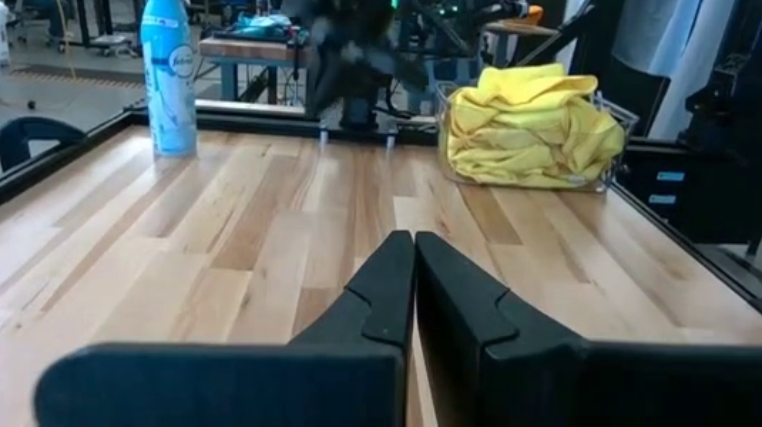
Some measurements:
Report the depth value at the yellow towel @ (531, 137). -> roughly 0.60 meters
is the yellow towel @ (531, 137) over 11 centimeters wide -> yes
